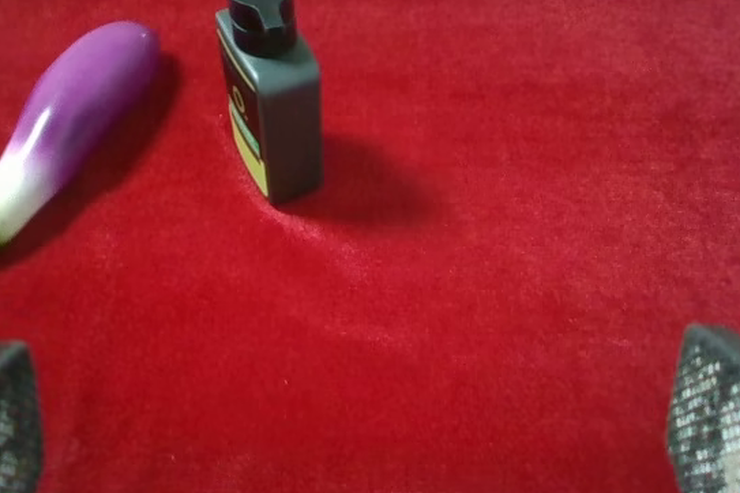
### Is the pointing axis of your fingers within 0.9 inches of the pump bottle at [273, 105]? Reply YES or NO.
NO.

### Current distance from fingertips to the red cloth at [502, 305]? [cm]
30.9 centimeters.

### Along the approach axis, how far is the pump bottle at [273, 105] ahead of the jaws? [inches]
10.7 inches.

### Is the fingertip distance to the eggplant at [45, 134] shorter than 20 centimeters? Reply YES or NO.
NO.

